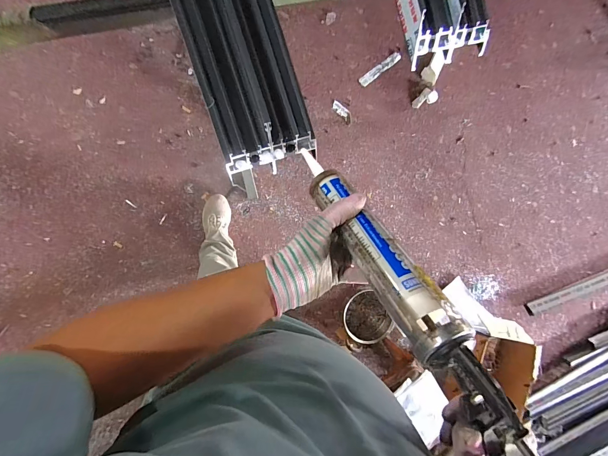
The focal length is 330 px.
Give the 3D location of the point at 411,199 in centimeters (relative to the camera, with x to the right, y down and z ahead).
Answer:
(49.3, -13.0, 149.4)

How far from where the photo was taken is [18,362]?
0.782 feet

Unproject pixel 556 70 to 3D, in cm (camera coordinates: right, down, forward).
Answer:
(123.6, -77.2, 159.5)

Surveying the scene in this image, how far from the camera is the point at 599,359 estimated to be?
1.675m

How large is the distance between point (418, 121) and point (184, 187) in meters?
1.061

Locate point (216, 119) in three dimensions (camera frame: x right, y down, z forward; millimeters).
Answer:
(-122, -151, 453)

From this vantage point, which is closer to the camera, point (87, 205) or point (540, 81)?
point (87, 205)

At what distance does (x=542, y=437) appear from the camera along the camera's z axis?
163.6 cm

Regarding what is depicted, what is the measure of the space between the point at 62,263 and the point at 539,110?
7.299ft

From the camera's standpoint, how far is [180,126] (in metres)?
1.289

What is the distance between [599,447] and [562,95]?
1811 mm

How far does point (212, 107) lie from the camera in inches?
17.73

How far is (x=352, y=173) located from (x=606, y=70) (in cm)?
145.0

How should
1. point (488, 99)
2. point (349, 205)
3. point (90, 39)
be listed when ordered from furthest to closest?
point (488, 99), point (90, 39), point (349, 205)

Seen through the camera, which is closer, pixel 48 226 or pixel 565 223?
pixel 48 226

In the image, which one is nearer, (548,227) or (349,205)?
(349,205)

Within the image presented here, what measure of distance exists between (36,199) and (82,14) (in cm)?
104.1

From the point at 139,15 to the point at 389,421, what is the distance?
0.604 meters

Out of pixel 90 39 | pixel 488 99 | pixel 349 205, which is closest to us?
pixel 349 205

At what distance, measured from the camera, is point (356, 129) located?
1426 millimetres

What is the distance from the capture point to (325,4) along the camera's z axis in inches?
54.19

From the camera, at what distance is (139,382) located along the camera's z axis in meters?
0.314

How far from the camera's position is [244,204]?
1347mm
